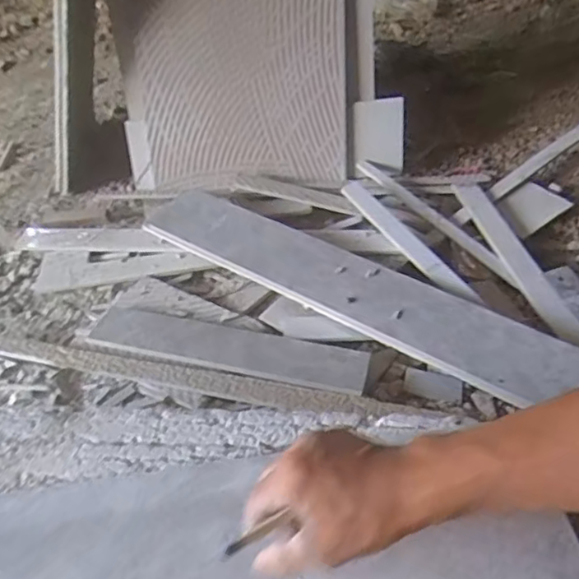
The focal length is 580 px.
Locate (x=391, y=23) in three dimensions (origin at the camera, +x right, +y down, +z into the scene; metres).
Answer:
(0.271, -0.710, 1.546)

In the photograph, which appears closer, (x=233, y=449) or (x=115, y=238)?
(x=233, y=449)

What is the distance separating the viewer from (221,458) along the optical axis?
501 millimetres

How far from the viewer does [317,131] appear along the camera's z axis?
920 mm

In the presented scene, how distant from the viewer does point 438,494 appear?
0.352 meters

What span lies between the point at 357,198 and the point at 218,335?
317mm

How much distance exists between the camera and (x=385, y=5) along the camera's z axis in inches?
64.26

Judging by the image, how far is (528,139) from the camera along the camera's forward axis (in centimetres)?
108.8

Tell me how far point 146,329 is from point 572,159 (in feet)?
2.629

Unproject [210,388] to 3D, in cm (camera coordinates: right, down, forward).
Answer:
(-8.9, 11.1, 65.1)

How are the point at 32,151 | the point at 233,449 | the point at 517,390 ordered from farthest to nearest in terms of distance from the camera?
the point at 32,151 > the point at 517,390 > the point at 233,449

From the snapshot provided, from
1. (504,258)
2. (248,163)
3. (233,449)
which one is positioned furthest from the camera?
(248,163)

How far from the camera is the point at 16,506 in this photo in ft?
1.553

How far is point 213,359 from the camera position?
67.4 centimetres

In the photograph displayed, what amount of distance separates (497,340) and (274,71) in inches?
20.21

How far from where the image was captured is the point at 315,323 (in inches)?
28.62

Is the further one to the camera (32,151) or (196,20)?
(32,151)

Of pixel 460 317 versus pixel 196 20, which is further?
pixel 196 20

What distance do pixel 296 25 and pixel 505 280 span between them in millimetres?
478

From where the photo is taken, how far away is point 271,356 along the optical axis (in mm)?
672

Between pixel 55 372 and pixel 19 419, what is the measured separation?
17.1 centimetres

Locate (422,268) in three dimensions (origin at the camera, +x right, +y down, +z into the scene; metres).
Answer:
(0.179, -0.028, 0.782)

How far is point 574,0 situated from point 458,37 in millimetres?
451
